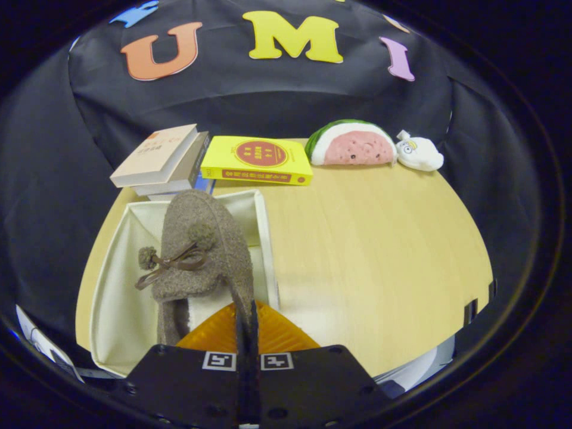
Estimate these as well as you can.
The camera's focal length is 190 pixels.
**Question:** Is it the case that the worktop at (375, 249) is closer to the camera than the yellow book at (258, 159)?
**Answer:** Yep.

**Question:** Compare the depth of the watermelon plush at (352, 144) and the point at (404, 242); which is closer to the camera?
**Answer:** point at (404, 242)

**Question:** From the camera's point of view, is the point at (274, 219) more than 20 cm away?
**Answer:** Yep.

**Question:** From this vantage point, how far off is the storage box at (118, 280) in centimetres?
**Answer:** 15.2

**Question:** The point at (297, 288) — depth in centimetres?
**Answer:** 29.1

